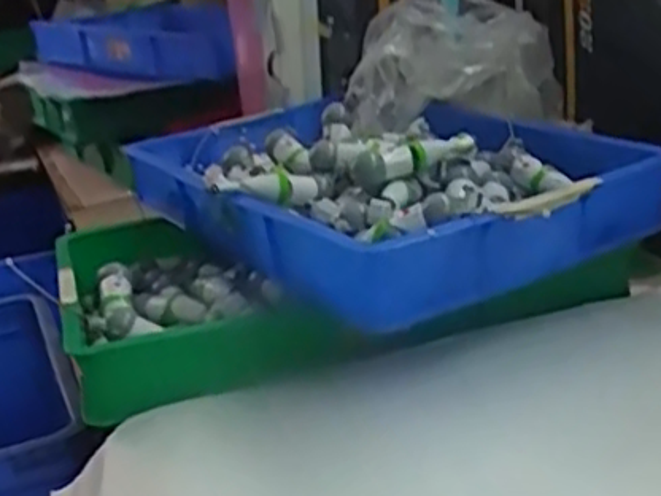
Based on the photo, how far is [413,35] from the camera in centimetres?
111.3

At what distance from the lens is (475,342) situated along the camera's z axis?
807 millimetres

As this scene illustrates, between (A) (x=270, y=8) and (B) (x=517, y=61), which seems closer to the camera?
(B) (x=517, y=61)

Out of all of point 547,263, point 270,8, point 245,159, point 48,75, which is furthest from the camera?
point 48,75

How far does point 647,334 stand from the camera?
0.816m

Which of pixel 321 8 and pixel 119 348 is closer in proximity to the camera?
pixel 119 348

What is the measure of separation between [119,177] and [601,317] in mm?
1068

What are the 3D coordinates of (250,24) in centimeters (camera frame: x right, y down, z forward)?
(-12.7, -35.4, 143.1)

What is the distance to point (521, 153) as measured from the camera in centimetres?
97.4

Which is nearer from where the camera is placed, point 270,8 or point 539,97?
point 539,97

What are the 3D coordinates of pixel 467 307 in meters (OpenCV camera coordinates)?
(0.123, 0.053, 0.809)

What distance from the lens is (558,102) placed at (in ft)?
3.874

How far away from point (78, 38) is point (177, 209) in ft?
3.164

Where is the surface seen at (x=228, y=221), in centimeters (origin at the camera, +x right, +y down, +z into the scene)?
(-10.7, -2.7, 94.6)

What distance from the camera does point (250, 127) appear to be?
1.237 metres

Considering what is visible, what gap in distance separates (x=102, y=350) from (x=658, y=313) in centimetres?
50.5

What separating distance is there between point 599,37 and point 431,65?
8.07 inches

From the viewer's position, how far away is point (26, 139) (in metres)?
2.173

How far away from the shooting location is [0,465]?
0.889m

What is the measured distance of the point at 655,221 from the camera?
0.881 metres

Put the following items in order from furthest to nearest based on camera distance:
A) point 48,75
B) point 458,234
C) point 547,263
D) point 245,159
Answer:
point 48,75 > point 245,159 > point 547,263 > point 458,234

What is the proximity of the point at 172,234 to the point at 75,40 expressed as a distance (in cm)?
92.7

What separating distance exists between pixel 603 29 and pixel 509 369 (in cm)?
51.7
